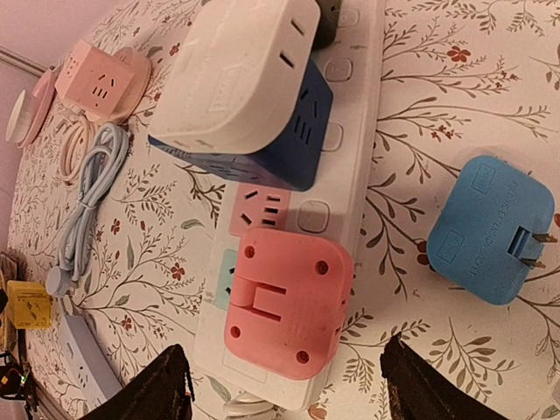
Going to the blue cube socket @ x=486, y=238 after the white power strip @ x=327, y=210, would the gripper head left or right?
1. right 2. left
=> 1
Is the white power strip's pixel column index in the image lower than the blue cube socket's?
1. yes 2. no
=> 1
